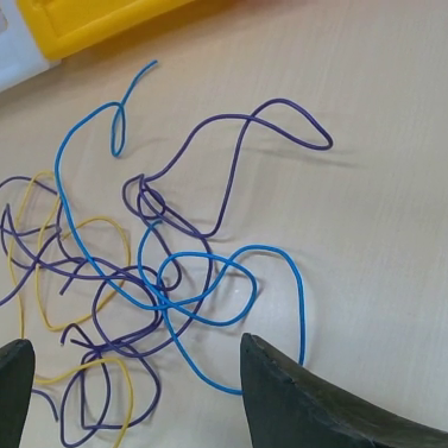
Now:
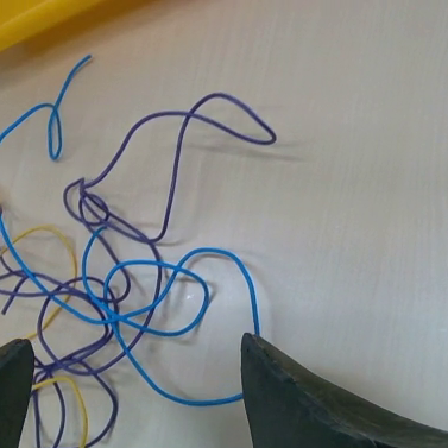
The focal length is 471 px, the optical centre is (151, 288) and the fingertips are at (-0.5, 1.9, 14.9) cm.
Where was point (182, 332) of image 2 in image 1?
[229, 323]
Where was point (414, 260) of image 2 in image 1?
out of view
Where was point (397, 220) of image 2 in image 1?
out of view
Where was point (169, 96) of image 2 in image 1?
[231, 100]
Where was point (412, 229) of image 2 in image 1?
out of view
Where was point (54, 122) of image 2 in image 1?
[118, 121]
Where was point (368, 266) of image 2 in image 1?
[416, 272]
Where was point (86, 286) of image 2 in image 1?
[141, 274]
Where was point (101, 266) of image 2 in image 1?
[155, 257]
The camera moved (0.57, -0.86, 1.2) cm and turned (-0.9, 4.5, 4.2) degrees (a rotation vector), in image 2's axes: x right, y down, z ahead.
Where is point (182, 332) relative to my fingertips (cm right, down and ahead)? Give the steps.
In image 1: (229, 323)
Lens distortion: small
Corrected for the turn = (229, 323) rotated by (0.9, -4.5, -4.2) degrees = (193, 311)
Parallax in y = 311 - 332 = -21 px
Pixels from centre = 311 - 288 = 23 px
Depth = (focal length * move down - pixels from centre * move ahead) / parallax = (471 * (-0.86) - 23 * 1.2) / (-21) = (-405.06 - 27.6) / (-21) = -432.66 / (-21) = 20.6 cm
Right of the camera = (x - centre x) * depth / focal length = (182 - 151) * 20.6 / 471 = 1.4 cm
Down from the camera = (y - centre y) * depth / focal length = (332 - 288) * 20.6 / 471 = 1.9 cm
Offset = (right, down, depth) - fingertips = (1.4, 1.9, 20.6) - (-0.5, 1.9, 14.9) = (1.9, 0.0, 5.7) cm
Would the fingertips close on that exact spot? no
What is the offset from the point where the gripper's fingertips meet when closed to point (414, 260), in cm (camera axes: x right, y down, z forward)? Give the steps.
In image 1: out of view, so can't triangulate
Depth by eye: about 17.5 cm
Right of the camera = (x - centre x) * depth / focal length = (414 - 151) * 17.5 / 471 = 9.8 cm
Down from the camera = (y - centre y) * depth / focal length = (260 - 288) * 17.5 / 471 = -1.0 cm
Offset = (right, down, depth) - fingertips = (9.8, -1.0, 17.5) - (-0.5, 1.9, 14.9) = (10.3, -2.9, 2.6) cm
Would the fingertips close on that exact spot? no
